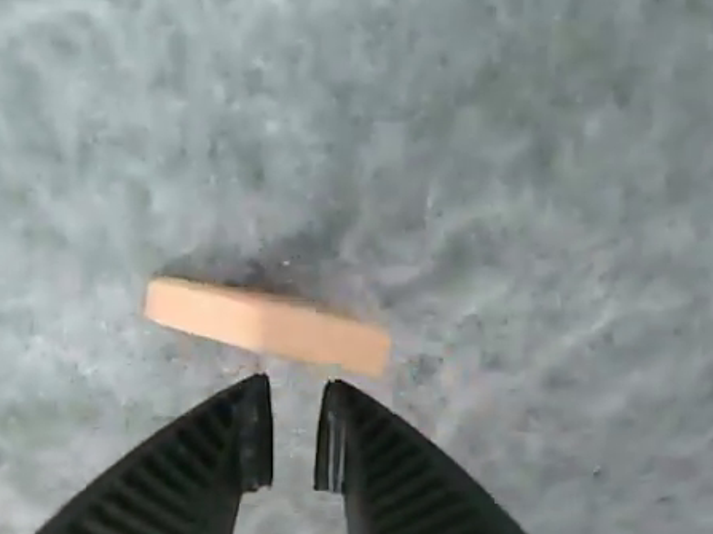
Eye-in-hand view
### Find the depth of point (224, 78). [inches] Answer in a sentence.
I'd estimate 4.9 in.

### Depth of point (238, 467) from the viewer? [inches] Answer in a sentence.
I'd estimate 4.4 in.

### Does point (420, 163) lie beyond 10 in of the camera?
no

